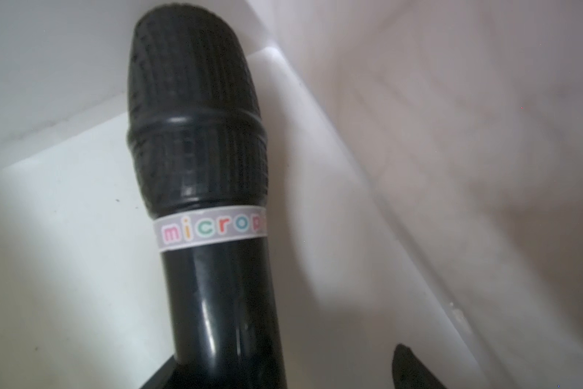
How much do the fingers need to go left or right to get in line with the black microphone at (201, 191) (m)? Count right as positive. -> -0.029
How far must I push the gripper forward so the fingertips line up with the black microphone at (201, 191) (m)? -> 0.008
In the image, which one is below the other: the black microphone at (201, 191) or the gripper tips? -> the gripper tips
